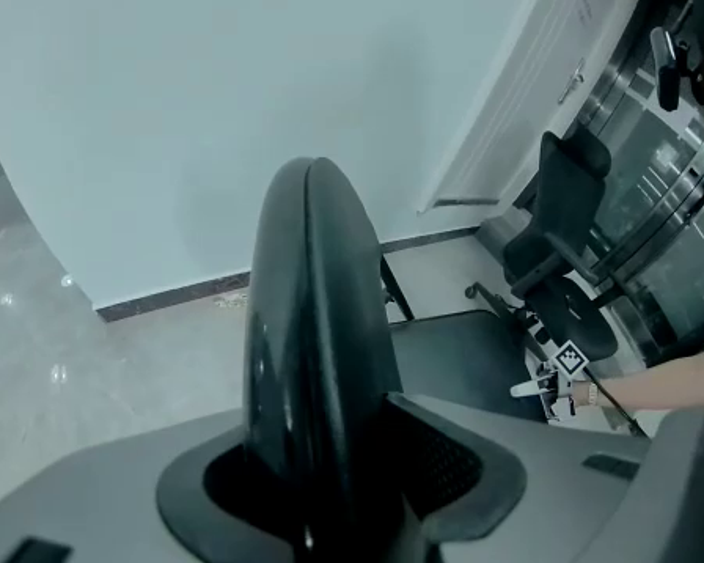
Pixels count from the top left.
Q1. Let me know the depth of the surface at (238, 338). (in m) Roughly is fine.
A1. Approximately 0.80 meters.

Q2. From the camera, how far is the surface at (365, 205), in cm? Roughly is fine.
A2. Approximately 93 centimeters.

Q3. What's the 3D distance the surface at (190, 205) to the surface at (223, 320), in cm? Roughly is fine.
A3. Approximately 45 centimeters.

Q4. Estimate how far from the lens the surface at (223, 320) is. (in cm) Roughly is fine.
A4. Approximately 82 centimeters.

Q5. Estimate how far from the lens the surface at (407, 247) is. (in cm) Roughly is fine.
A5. Approximately 142 centimeters.

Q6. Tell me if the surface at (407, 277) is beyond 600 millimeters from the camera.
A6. Yes.

